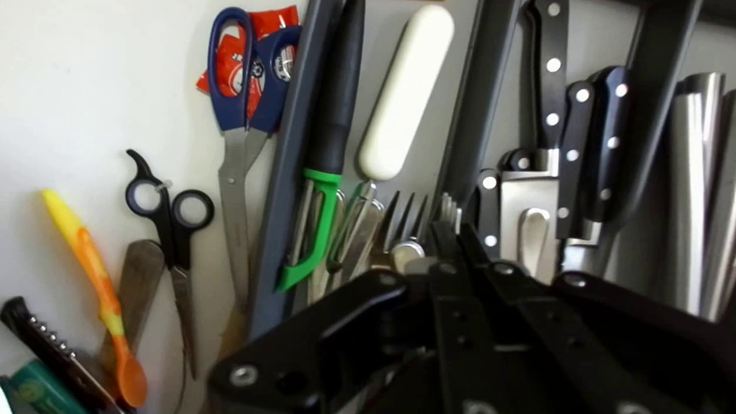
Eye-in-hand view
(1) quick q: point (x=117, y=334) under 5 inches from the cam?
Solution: No.
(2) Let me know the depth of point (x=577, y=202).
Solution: 11.3 inches.
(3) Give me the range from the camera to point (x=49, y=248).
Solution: 12.2 inches.
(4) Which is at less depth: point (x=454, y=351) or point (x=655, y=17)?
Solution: Point (x=454, y=351).
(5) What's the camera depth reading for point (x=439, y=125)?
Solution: 11.6 inches.
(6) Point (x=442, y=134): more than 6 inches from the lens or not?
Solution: Yes.
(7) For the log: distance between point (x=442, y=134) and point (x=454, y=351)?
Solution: 8.9 inches.
